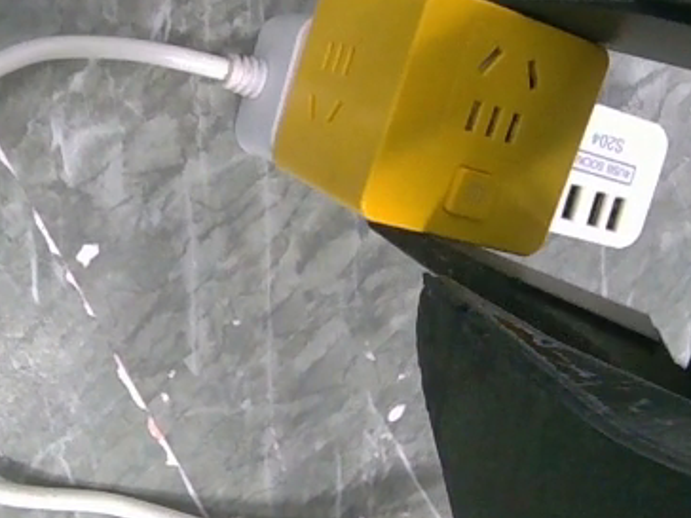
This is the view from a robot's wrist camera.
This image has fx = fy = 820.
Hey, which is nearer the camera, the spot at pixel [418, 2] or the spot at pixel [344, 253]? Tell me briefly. The spot at pixel [418, 2], I think.
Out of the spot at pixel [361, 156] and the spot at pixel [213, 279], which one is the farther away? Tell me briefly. The spot at pixel [213, 279], by depth.
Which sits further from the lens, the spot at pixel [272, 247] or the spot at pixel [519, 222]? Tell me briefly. The spot at pixel [272, 247].
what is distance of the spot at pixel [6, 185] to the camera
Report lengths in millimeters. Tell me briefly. 244mm.
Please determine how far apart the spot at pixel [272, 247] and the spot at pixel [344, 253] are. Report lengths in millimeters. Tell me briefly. Approximately 29mm.
